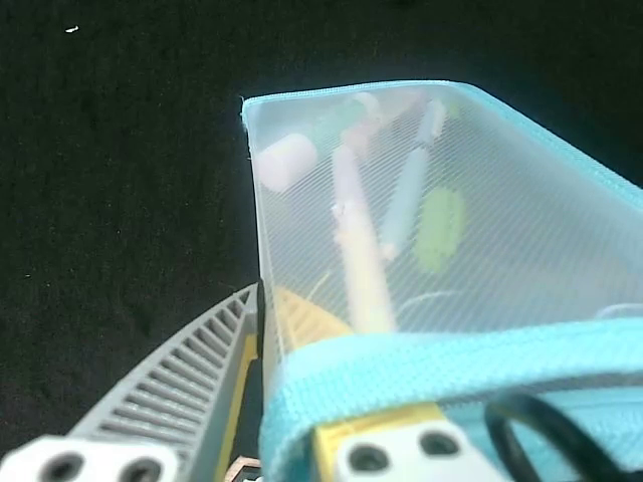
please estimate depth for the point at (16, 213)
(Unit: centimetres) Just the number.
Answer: 27.9
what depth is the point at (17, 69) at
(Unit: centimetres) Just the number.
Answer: 27.8
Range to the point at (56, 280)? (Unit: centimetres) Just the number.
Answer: 28.0
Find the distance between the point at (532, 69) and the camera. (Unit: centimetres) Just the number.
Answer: 27.6
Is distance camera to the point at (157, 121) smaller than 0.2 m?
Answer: no
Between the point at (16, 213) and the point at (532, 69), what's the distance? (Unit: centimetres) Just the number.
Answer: 32.4
